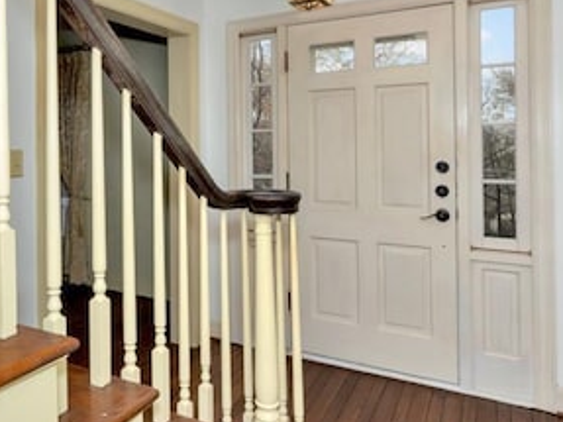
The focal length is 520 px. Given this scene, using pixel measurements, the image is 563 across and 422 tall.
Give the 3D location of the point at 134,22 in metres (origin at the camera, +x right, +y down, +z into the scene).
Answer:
(-0.83, -1.08, 2.76)

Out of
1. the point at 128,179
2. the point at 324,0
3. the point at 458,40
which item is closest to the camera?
the point at 128,179

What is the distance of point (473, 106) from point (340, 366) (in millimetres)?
1592

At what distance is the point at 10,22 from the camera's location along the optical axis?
1635mm

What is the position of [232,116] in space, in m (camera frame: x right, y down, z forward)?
(-0.33, -0.60, 3.28)

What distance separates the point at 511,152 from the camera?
291cm

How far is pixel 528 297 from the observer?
2925mm

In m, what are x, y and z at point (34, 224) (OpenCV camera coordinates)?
(-0.91, 0.06, 1.77)

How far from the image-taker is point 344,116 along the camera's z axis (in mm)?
3111

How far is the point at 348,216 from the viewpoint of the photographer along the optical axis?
10.4ft

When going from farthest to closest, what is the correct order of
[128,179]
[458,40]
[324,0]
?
1. [458,40]
2. [324,0]
3. [128,179]

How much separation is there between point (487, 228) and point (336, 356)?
1.07 m

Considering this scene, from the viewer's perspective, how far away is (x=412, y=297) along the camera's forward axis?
311 centimetres

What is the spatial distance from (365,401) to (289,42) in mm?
1985

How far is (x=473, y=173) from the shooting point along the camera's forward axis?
116 inches

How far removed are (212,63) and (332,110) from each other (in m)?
0.82

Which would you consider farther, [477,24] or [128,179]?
[477,24]

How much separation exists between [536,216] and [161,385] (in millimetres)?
2143

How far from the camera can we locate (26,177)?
1.75m

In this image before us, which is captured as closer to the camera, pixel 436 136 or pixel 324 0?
pixel 324 0

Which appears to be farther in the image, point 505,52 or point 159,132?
point 505,52

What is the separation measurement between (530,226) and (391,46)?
3.67 ft

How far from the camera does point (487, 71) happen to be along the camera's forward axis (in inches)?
113
